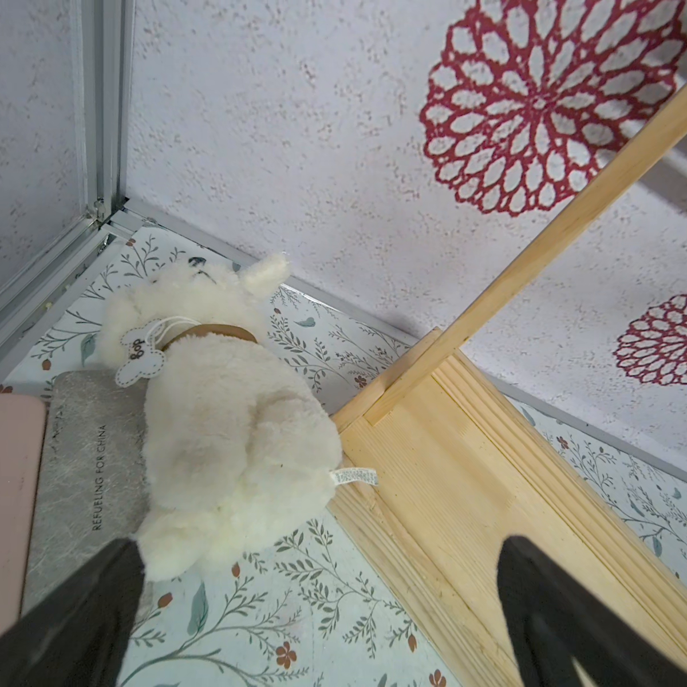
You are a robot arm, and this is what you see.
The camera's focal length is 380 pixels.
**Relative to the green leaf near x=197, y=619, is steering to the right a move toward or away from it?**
away from

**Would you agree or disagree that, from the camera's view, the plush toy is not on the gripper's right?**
agree

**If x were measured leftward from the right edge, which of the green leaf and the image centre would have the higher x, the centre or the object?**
the object

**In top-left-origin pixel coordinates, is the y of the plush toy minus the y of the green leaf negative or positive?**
negative

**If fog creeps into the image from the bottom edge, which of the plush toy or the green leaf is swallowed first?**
the green leaf

